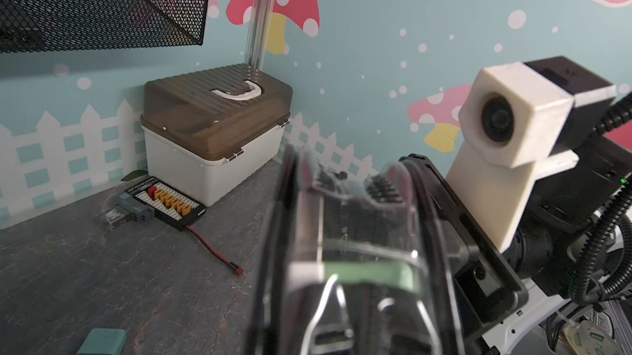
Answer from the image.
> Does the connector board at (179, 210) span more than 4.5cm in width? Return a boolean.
true
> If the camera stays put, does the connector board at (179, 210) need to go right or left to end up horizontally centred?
right
